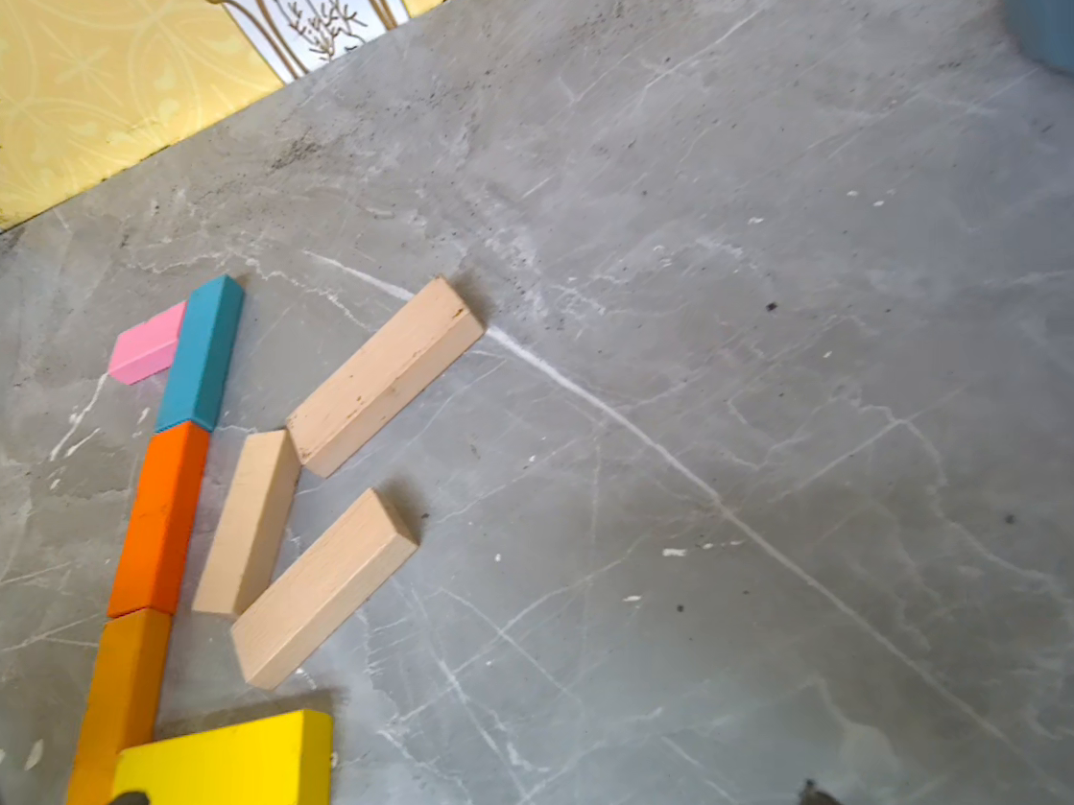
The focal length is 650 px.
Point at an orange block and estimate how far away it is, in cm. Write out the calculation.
Pixel: (152, 565)
Edges: (142, 608), (188, 422)
Size in the image = sqrt((188 - 142)^2 + (608 - 422)^2) = 192 px
Actual size ≈ 8.8 cm
Distance from the camera = focal length * actual size / size in the image = 650 * 8.8 / 192 = 29.8 cm
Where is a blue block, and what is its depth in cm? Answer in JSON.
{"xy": [209, 325], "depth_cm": 35.2}
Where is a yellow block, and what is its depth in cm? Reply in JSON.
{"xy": [241, 777], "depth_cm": 21.5}
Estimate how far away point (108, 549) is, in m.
0.341
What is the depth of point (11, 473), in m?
0.433
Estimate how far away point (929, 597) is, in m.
0.157
